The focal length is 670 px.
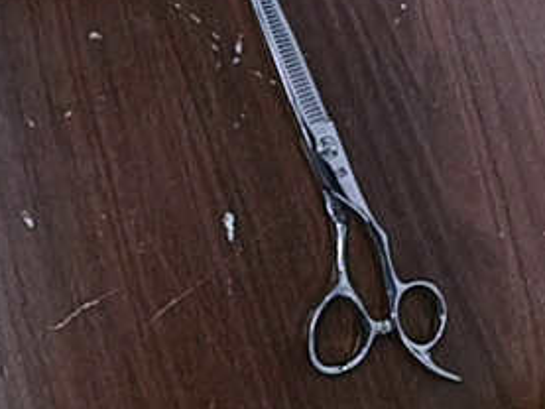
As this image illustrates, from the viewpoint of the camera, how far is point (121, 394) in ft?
0.654

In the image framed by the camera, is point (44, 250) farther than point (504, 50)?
No

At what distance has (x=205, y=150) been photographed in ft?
0.716

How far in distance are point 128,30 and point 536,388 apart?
0.207 m

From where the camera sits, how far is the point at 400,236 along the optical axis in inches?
9.38

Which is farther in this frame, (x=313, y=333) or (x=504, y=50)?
(x=504, y=50)

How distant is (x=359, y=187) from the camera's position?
0.755ft

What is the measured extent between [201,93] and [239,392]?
0.326 ft

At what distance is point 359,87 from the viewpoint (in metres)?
0.240

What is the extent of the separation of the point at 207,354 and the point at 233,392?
0.049 ft

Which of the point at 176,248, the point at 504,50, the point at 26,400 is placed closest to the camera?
the point at 26,400

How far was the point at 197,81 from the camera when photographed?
0.220m

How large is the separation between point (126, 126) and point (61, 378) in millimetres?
82

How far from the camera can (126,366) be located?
0.660ft

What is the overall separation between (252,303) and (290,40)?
9.2cm

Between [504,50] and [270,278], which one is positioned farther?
[504,50]

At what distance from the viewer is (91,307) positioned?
0.656 feet

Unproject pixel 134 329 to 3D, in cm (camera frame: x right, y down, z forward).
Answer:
(-4.3, 3.9, 20.3)

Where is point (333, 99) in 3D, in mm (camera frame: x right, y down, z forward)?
(22, -37, 236)

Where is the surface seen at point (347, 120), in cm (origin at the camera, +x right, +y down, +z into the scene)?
(2.7, -3.0, 23.7)

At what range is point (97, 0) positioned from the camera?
21.2 cm

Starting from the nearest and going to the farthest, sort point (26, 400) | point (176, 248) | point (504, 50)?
1. point (26, 400)
2. point (176, 248)
3. point (504, 50)
